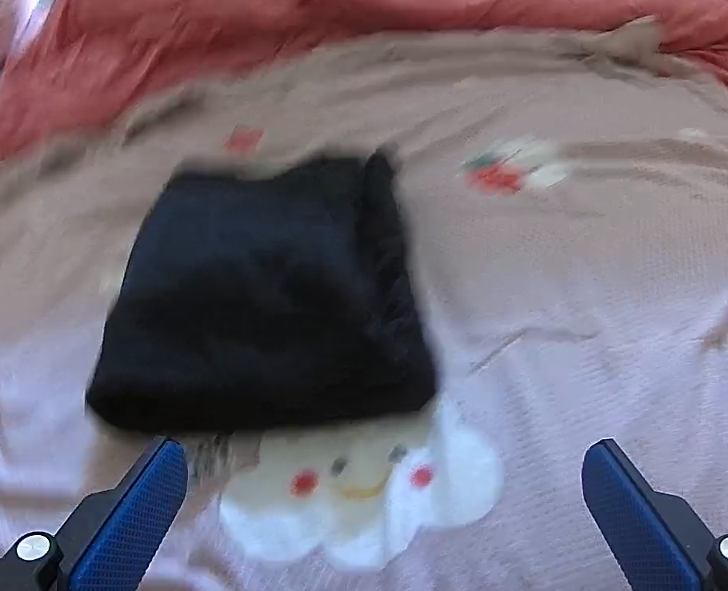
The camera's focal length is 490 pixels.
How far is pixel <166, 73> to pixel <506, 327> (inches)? 25
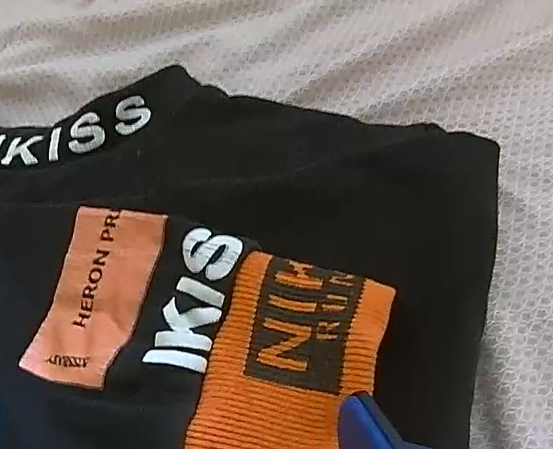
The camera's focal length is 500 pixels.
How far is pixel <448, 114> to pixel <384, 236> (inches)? 3
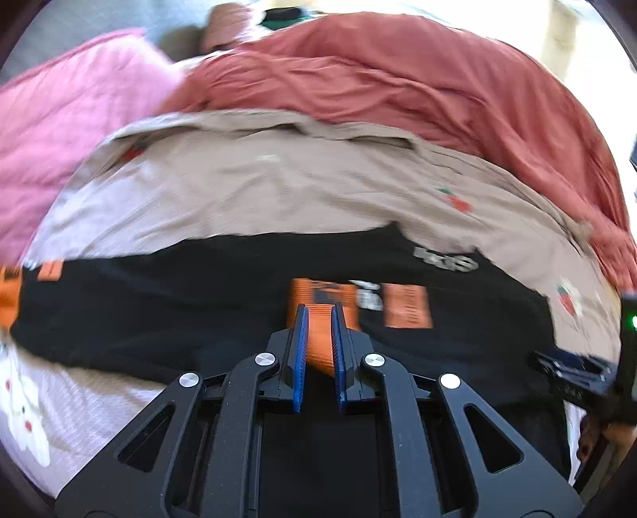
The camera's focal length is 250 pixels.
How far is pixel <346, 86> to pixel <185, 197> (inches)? 15
